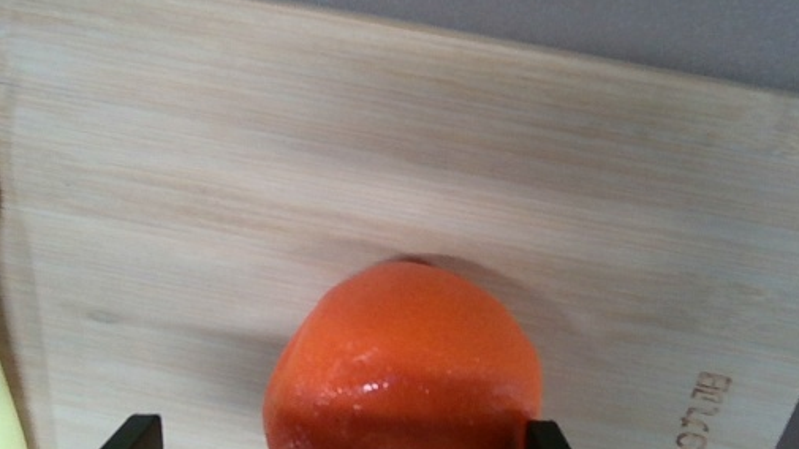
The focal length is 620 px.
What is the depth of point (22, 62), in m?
0.177
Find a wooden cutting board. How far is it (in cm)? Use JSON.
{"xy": [208, 155], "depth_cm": 18.1}
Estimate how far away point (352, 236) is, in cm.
18.4
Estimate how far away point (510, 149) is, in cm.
17.2
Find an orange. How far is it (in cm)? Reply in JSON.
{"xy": [404, 388], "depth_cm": 14.1}
